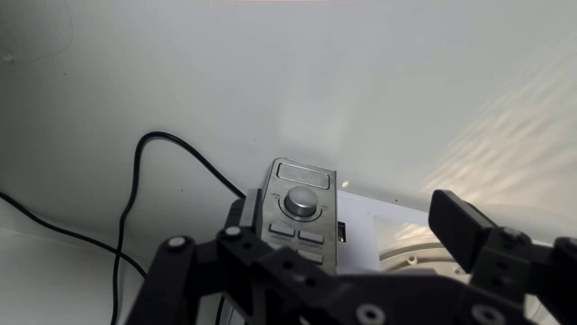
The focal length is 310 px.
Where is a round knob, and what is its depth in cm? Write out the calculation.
Pixel: (301, 201)
Edge pixels: (286, 196), (316, 206)
Size in pixels = √((316 - 286)² + (206 - 196)²) = 32 px
True size ≈ 3.1 cm
Depth = focal length × true size / size in pixels = 310 × 3.1 / 32 = 30.0 cm
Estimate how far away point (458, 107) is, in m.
0.324
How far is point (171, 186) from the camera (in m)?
0.443
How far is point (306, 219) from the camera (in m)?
0.297
